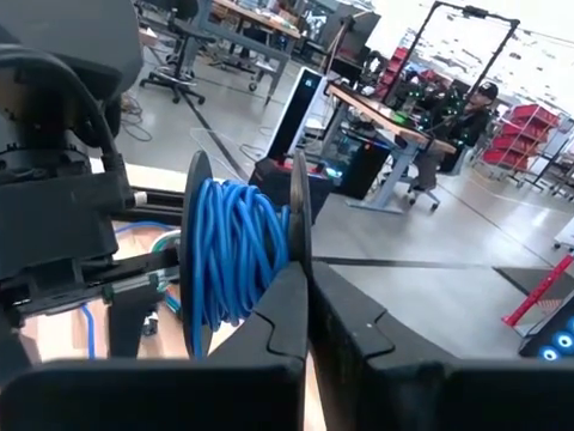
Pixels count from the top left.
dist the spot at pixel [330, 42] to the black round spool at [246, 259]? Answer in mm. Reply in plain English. The vector from the spot at pixel [330, 42] to the black round spool at [246, 259] has a length of 4255 mm.
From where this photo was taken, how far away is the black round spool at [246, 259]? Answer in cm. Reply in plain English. The black round spool at [246, 259] lies at roughly 11.4 cm from the camera.
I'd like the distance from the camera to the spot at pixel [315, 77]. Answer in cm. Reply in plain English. The spot at pixel [315, 77] has a depth from the camera of 224.2 cm.
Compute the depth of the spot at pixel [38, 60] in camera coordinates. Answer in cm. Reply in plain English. The spot at pixel [38, 60] lies at roughly 13.8 cm from the camera.
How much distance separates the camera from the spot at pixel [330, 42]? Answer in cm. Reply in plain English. The distance between the lens and the spot at pixel [330, 42] is 394.6 cm.
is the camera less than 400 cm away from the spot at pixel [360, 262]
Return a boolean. True
